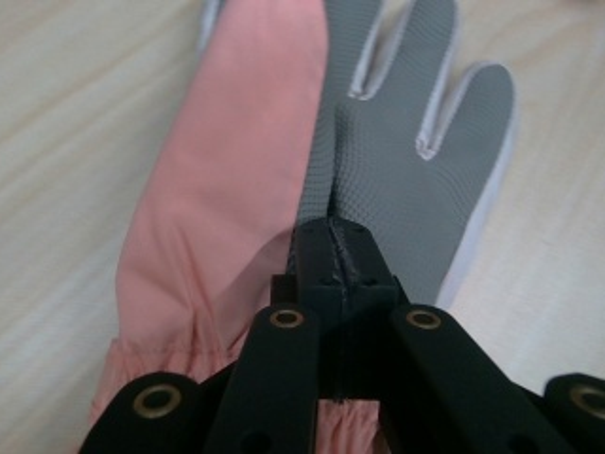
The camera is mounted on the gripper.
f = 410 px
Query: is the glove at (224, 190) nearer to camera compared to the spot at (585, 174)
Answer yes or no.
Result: yes
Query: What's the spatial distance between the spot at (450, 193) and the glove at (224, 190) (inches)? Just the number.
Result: 3.1
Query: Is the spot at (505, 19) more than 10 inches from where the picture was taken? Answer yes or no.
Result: no
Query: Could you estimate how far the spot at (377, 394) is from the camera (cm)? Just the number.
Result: 8.0
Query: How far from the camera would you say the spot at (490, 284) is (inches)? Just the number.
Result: 5.9
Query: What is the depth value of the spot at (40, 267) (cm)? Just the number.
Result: 13.3
